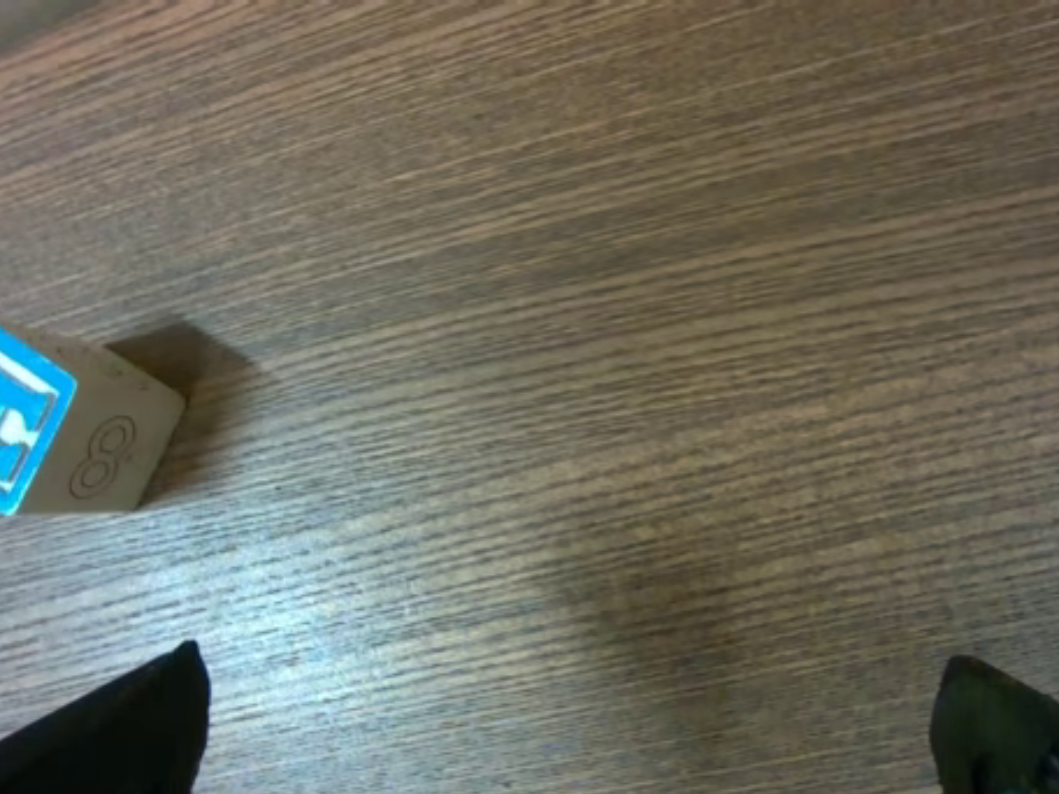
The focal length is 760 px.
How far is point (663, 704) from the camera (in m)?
0.14
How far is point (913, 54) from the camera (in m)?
0.15
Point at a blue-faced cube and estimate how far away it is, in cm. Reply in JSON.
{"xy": [49, 419], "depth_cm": 14.1}
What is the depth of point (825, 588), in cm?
14.0
